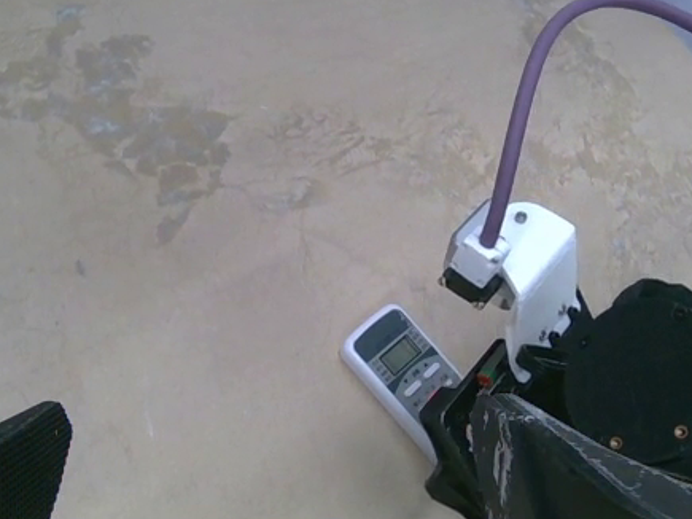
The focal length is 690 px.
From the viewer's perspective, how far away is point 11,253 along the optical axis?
41.3 centimetres

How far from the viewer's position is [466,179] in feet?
1.805

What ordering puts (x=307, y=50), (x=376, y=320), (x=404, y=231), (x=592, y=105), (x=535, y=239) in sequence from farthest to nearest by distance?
(x=592, y=105) > (x=307, y=50) > (x=404, y=231) > (x=376, y=320) > (x=535, y=239)

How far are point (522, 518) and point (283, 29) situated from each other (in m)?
0.505

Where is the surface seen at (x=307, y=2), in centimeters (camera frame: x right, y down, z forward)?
(-3.3, -21.5, 58.2)

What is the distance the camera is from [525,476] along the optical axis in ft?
0.381

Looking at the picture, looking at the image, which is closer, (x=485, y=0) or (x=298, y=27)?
(x=298, y=27)

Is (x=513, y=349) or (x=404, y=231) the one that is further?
(x=404, y=231)

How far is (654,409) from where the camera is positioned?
0.228m

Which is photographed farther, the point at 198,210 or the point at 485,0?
the point at 485,0

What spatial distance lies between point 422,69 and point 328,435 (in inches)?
12.78

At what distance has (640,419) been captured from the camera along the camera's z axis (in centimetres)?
23.1

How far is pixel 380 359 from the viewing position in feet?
1.446

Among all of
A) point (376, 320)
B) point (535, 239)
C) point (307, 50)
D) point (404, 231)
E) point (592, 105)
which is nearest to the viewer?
point (535, 239)

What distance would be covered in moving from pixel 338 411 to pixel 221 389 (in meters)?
0.075

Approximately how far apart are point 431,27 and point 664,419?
46.5cm

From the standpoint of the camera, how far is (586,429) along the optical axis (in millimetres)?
245

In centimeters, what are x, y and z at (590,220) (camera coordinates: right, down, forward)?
(20.0, -3.1, 57.2)

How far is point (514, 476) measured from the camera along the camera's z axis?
12.2 centimetres

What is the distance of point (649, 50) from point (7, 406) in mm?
656

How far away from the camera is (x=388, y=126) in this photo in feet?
1.802

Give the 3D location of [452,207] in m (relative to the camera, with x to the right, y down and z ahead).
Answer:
(0.081, -0.039, 0.534)

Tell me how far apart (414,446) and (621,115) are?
1.257 feet
